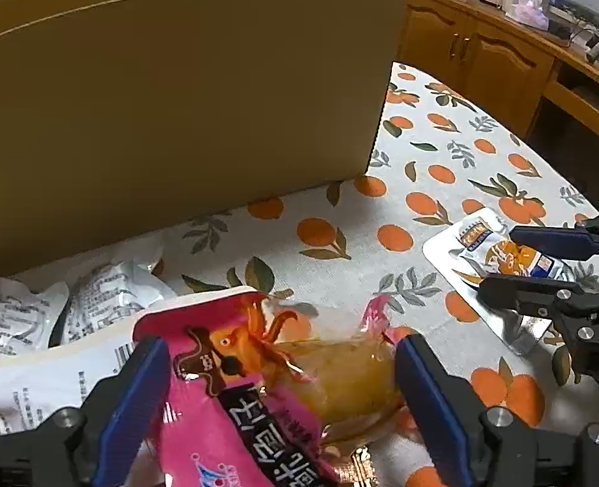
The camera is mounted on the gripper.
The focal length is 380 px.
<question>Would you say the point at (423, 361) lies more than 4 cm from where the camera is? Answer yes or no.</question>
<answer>yes</answer>
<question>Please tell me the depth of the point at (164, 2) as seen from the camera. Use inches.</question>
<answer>Close to 4.3 in.</answer>
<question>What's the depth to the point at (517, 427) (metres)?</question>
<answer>Close to 0.067 m.</answer>
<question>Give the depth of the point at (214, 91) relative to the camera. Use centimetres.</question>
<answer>Maybe 14.8 cm.</answer>
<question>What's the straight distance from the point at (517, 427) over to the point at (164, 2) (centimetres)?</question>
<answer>My estimate is 16.5 cm.</answer>
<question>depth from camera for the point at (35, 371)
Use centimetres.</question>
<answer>It's about 10.9 cm away.</answer>
